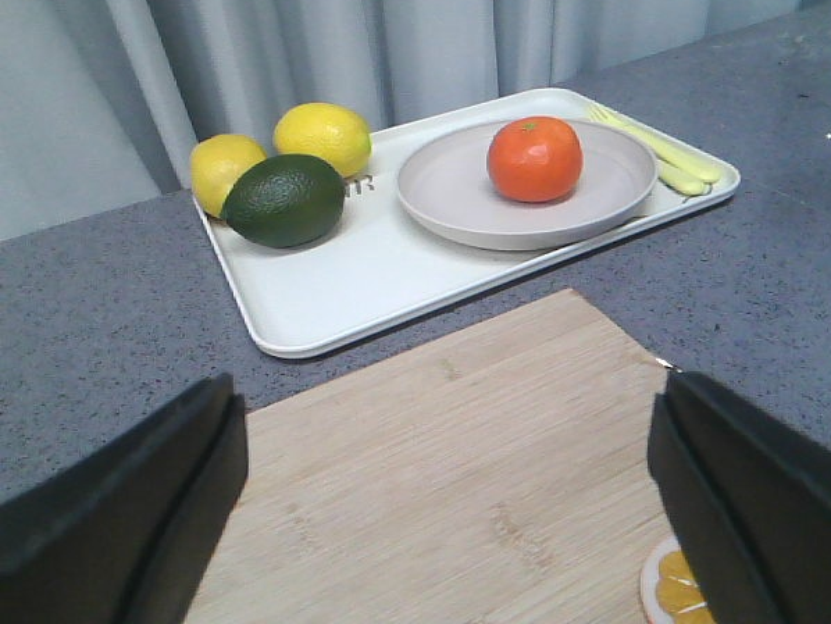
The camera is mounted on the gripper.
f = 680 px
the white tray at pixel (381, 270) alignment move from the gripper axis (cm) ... left 3.9; down 10.0
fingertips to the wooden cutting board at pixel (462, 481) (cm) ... right 1.0; down 12.8; forward 15.7
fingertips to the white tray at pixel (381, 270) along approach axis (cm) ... 34.7
